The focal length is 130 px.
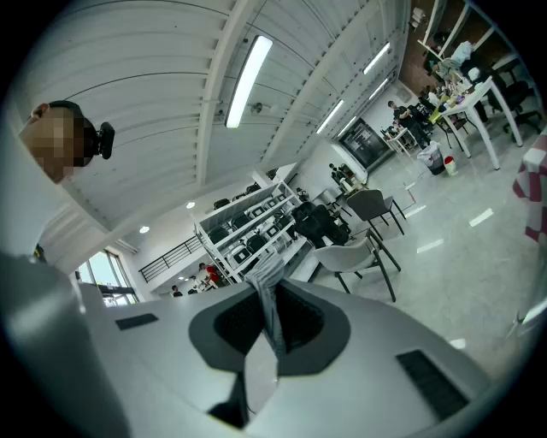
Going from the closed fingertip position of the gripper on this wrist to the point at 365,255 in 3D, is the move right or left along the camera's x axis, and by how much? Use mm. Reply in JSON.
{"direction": "right", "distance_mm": 674}

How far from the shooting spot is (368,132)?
349.8cm

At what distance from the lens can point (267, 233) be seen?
2.228m

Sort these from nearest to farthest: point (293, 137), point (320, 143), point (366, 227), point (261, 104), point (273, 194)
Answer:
1. point (261, 104)
2. point (366, 227)
3. point (273, 194)
4. point (293, 137)
5. point (320, 143)

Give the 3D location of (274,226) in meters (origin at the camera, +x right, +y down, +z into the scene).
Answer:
(0.026, 0.196, 2.368)

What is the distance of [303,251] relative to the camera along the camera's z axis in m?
3.090

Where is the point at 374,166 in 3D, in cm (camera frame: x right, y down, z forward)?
(370.5, -180.0, 384.4)

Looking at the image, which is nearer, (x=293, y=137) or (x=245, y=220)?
(x=245, y=220)

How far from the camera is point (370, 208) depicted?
135.9 cm

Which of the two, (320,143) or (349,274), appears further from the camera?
(320,143)

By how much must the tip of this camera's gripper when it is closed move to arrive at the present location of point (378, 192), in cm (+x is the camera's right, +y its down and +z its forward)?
(119.9, -31.1, 111.7)

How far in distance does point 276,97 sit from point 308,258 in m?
3.354

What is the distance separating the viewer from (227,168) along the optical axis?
2.903 m

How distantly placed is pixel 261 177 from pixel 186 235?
5.921 metres

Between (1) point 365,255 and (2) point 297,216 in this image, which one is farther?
(2) point 297,216

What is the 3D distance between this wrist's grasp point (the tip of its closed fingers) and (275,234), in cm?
216.0

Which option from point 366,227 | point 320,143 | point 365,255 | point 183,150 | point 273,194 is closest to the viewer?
point 365,255

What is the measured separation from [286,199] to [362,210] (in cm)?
153.1

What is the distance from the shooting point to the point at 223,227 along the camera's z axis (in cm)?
190.4

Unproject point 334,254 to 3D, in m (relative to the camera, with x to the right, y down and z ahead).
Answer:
(0.445, 0.283, 0.867)

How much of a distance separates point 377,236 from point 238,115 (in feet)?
8.885

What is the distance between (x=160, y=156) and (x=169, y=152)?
0.155m

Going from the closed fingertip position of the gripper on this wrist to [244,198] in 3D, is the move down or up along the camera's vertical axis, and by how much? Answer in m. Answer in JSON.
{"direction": "up", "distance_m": 0.360}

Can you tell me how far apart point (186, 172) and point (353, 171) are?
5.008 metres

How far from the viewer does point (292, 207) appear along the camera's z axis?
9.348 ft

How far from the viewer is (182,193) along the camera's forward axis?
86.77 inches

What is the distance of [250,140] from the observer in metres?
2.653
